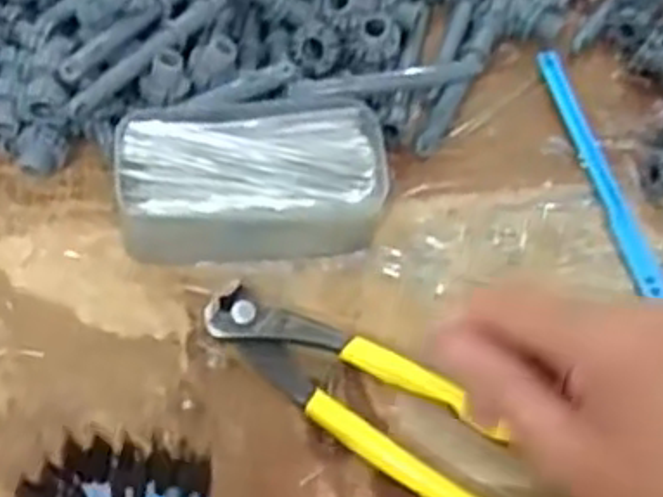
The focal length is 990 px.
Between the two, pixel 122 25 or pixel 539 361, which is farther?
pixel 122 25

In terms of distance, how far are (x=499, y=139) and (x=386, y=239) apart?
0.281 ft

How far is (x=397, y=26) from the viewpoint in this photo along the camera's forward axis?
0.50 meters

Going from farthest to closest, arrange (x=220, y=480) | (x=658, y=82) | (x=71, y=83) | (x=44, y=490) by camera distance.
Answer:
(x=658, y=82), (x=71, y=83), (x=220, y=480), (x=44, y=490)

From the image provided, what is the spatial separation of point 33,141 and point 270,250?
4.83 inches

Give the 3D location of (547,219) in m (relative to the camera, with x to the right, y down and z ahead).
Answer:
(0.101, -0.013, 0.487)

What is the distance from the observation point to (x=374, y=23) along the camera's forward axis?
19.30 inches

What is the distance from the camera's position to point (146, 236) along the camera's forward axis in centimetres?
42.3

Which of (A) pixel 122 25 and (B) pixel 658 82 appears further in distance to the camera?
(B) pixel 658 82

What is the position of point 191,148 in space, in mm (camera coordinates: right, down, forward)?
(-63, -45, 442)

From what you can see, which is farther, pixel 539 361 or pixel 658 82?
pixel 658 82

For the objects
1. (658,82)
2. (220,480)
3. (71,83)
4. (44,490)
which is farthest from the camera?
(658,82)

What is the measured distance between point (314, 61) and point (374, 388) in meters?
0.17

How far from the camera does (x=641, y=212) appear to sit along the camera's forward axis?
49.8cm

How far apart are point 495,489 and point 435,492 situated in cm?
2.5

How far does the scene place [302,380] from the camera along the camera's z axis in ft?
1.38

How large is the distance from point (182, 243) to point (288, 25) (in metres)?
0.14

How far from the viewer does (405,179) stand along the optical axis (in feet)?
1.59

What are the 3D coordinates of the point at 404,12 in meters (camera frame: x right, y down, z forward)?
(0.035, -0.118, 0.517)

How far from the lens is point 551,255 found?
18.67 inches

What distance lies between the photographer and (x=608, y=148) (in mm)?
519

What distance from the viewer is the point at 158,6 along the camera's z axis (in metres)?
0.47

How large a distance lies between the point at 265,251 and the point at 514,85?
6.79 inches
